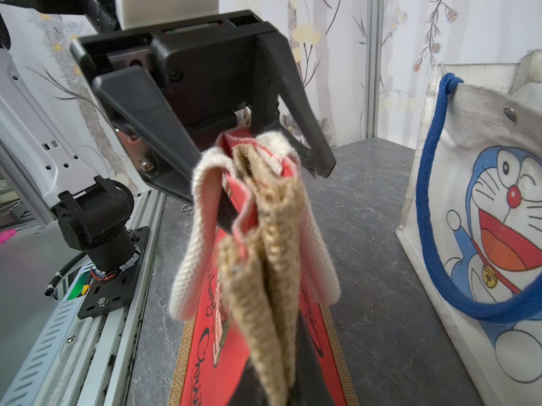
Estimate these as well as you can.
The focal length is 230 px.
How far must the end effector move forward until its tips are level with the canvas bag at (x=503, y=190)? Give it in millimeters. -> Around 110 mm to go.
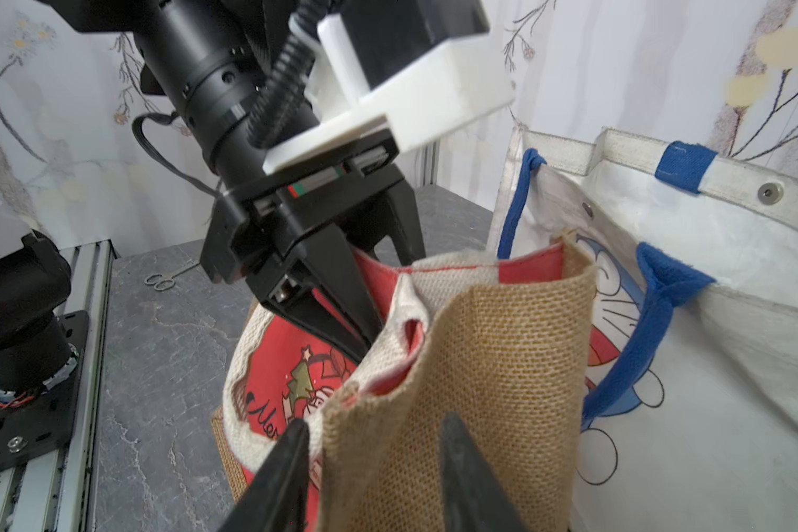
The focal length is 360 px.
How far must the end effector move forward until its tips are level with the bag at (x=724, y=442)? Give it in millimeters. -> Around 61 mm to go.
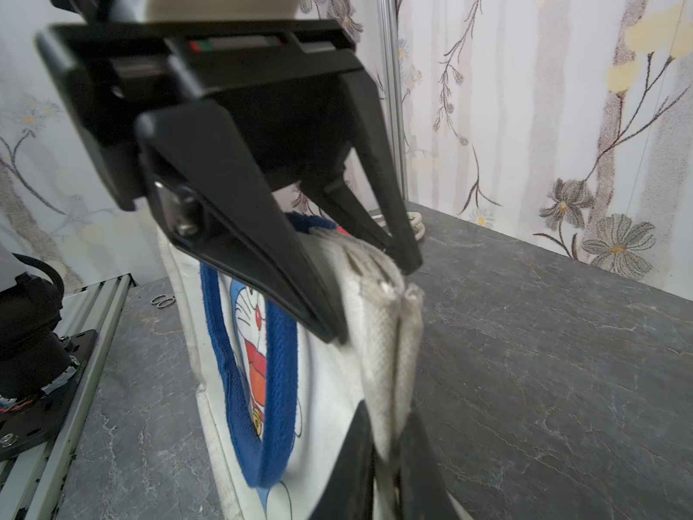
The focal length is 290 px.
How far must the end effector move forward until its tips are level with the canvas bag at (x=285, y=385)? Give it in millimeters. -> Around 27 mm to go.
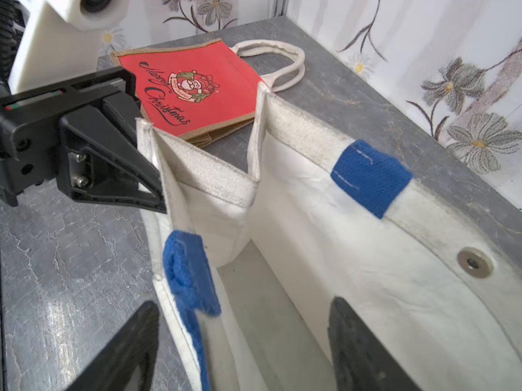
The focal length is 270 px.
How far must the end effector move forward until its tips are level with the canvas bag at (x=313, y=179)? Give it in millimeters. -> Around 114 mm to go.
